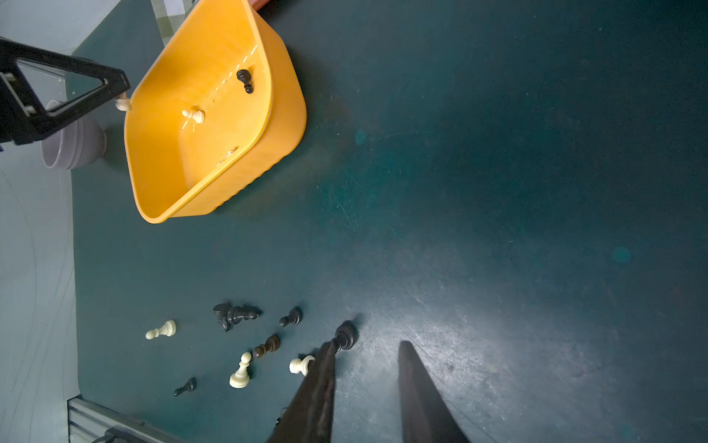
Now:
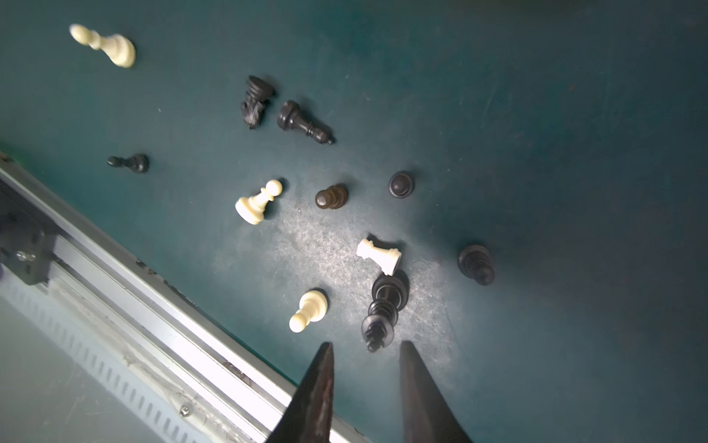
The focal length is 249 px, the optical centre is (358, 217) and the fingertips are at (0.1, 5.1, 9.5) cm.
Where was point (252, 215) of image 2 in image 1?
[239, 382]
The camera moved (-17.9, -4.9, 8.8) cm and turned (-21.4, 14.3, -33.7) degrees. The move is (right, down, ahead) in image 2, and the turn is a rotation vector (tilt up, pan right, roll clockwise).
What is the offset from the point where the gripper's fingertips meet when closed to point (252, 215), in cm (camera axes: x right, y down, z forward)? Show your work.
Same point in image 1: (239, 382)
Lens distortion: small
With the camera's turn undone = (239, 382) rotated by (21.4, -14.3, 33.7) degrees = (118, 180)
Disparity in x = 118 − 252 = -134 px
Pixels from centre = 118 − 358 = -240 px
Depth = (focal length × move right − pixels from centre × move ahead) ÷ disparity = (249 × (-17.9) − (-240) × 8.8) ÷ (-134) = (-4457.1 − (-2112)) ÷ (-134) = -2345.1 ÷ (-134) = 17.5 cm
Right of the camera = (x − centre x) × depth ÷ focal length = (252 − 358) × 17.5 ÷ 249 = -7.4 cm
Down from the camera = (y − centre y) × depth ÷ focal length = (215 − 217) × 17.5 ÷ 249 = -0.1 cm
Offset = (right, down, depth) − fingertips = (-7.4, -0.1, 17.5) − (0.1, 5.1, 9.5) = (-7.5, -5.2, 8.0) cm
Between the fingers? no
